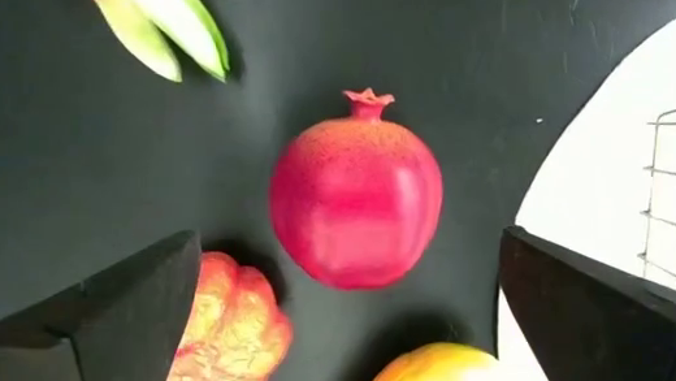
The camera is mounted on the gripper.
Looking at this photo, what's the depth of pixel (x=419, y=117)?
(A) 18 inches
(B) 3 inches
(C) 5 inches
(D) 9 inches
D
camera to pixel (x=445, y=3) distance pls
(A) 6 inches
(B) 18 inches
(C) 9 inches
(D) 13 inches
C
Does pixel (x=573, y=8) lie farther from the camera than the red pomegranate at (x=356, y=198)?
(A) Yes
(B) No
A
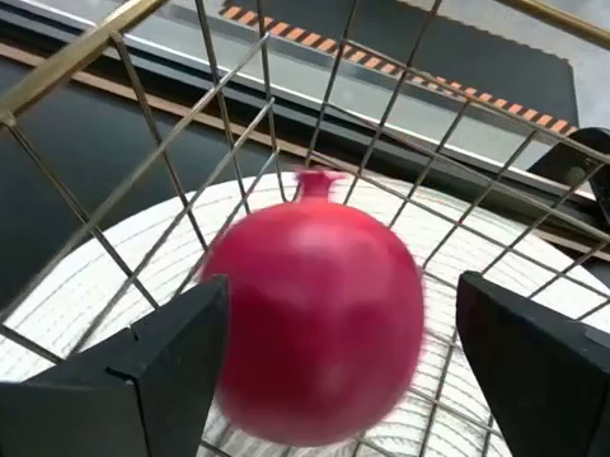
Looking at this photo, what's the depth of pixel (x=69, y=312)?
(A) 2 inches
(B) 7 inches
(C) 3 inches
B
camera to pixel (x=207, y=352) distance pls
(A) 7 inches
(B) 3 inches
B
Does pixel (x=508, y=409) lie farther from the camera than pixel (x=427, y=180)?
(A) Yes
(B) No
B
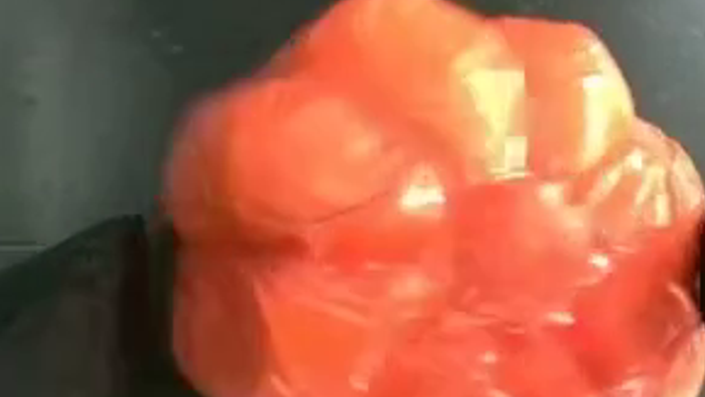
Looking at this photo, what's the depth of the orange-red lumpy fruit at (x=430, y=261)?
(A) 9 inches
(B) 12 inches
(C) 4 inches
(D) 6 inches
C
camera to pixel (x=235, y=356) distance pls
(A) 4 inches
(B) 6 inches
A
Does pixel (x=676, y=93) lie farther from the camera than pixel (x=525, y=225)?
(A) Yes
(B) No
A
